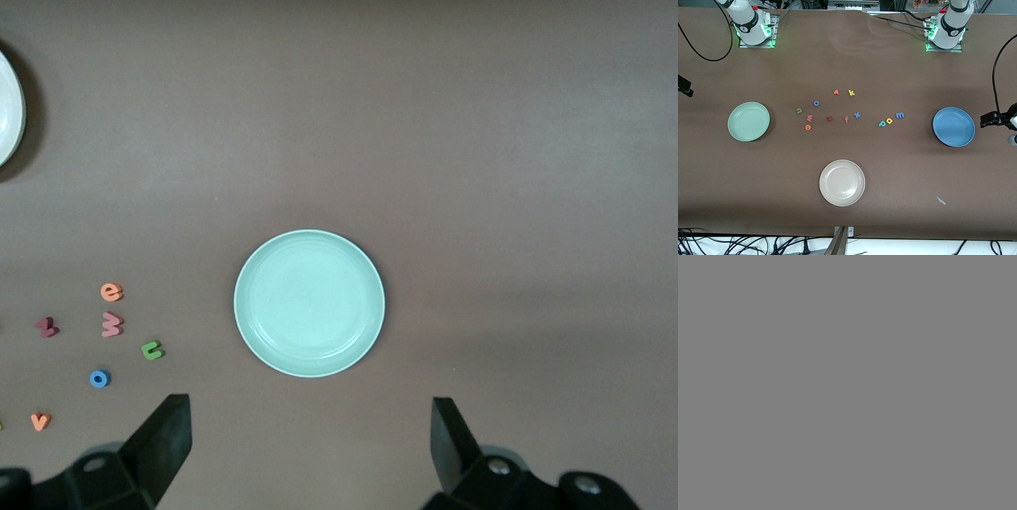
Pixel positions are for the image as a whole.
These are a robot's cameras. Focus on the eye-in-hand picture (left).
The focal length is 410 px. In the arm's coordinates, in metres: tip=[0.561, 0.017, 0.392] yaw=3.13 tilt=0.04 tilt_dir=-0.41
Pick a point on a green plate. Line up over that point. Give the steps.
Green plate: pixel (308, 303)
Spot straight below the gripper: (342, 272)
Gap right in the image ≈ -0.047 m
Gap up in the image ≈ -0.042 m
Image right, in the arm's axes = (cos(yaw), sin(yaw)) = (cos(3.13), sin(3.13)) = (-1.000, 0.012)
Image up, in the arm's axes = (-sin(yaw), cos(yaw)) = (-0.012, -1.000)
Move = gap right × image right + gap up × image up = -0.047 × (-1.000, 0.012) + (-0.042) × (-0.012, -1.000) = (0.048, 0.041) m
New position = tip + move = (0.561, 0.017) + (0.048, 0.041) = (0.609, 0.058) m
Length of the move = √(0.048² + 0.041²) = 0.063 m
Lined up before the move (within 0.02 m)? 0.063 ≥ 0.02, so no
